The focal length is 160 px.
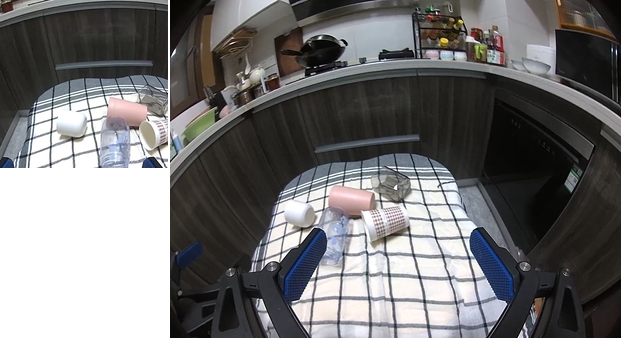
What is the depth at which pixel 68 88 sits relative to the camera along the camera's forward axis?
0.608 m

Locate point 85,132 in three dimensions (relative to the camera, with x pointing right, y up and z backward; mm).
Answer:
(5, -132, -413)

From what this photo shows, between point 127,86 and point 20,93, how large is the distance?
31.30 inches

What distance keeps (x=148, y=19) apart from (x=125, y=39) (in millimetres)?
178

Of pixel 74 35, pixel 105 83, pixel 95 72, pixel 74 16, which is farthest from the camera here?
pixel 95 72

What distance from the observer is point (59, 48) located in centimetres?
87.6

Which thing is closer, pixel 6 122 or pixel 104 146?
pixel 104 146

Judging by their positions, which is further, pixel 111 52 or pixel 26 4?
pixel 26 4

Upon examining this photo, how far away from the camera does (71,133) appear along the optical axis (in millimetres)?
375

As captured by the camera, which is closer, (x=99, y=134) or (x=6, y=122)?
(x=99, y=134)

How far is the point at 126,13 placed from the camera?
29.19 inches

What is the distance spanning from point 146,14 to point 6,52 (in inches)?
33.29

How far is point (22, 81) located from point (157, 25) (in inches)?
35.81

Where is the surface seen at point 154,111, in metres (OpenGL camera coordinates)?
(0.216, -0.077, -0.437)

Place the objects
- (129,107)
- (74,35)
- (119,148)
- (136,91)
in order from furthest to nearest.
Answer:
(74,35), (136,91), (129,107), (119,148)

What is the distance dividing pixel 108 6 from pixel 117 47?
23.7 cm

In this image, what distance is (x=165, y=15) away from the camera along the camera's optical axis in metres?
0.714

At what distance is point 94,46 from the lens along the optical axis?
859 mm

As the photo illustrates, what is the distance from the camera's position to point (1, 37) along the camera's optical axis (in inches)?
32.90

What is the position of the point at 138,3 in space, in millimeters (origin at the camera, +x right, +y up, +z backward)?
(282, 434, -700)

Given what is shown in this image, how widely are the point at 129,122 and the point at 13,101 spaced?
38.13 inches

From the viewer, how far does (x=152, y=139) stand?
324 mm

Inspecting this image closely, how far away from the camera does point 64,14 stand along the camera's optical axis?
2.516ft
